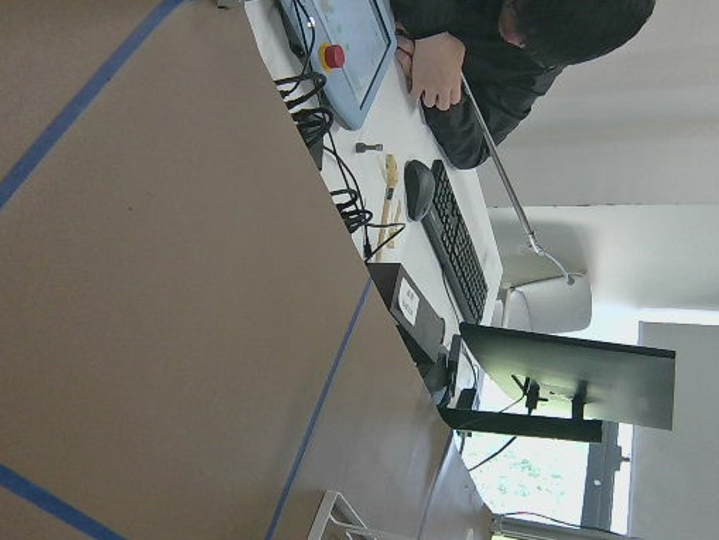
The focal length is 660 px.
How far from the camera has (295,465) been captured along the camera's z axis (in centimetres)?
66.4

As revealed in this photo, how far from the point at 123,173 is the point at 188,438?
21.0 cm

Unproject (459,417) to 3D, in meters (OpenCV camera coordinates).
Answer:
(0.189, 0.279, 1.224)

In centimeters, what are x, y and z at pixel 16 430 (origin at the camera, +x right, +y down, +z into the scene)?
(-20.1, 9.4, 38.9)

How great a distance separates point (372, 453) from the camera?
82.5 centimetres

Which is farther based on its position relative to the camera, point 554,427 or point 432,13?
point 554,427

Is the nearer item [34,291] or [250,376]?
[34,291]

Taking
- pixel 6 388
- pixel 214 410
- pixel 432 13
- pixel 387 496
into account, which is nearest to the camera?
pixel 6 388

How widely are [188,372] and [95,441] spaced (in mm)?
96

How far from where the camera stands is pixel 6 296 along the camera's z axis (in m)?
0.38

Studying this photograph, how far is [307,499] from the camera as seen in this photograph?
2.245ft

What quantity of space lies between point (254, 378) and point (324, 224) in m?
0.19

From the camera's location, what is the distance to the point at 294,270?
65.7 cm

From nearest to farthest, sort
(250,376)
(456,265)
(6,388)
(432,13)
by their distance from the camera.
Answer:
(6,388), (250,376), (432,13), (456,265)

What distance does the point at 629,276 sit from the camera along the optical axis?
2510 millimetres

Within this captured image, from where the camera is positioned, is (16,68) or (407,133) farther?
(407,133)

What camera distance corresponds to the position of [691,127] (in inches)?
89.70

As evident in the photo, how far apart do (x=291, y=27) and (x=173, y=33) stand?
0.33 metres

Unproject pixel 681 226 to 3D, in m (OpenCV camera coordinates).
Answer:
(1.107, -0.148, 2.224)

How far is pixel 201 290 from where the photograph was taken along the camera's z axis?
533 mm

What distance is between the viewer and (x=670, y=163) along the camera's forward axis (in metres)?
2.24

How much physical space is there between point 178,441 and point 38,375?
0.456 ft

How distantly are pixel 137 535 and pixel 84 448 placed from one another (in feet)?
0.29
